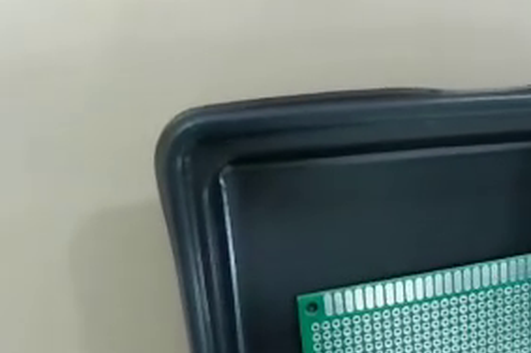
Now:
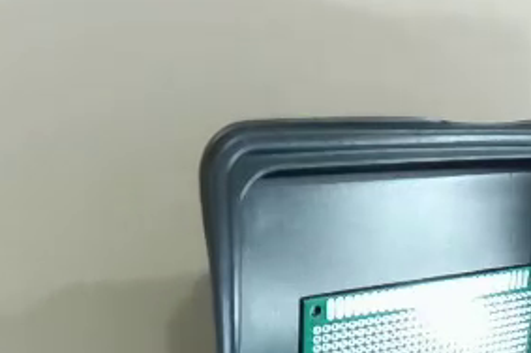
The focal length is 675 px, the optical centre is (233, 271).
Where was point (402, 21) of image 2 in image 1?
out of view
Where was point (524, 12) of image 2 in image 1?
[37, 3]
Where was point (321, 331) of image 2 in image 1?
moved
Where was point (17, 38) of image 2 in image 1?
out of view
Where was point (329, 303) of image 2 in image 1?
moved
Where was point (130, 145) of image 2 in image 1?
out of view
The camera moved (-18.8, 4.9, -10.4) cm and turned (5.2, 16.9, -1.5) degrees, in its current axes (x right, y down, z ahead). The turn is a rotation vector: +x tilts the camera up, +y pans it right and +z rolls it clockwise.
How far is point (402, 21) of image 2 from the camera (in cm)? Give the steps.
Match in image 1: out of view, so can't triangulate
Depth by eye ≈ 20.5 cm
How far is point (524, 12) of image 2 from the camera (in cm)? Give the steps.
Match in image 1: (37, 3)
Lens distortion: too large to triangulate
Depth by eye ≈ 22.4 cm
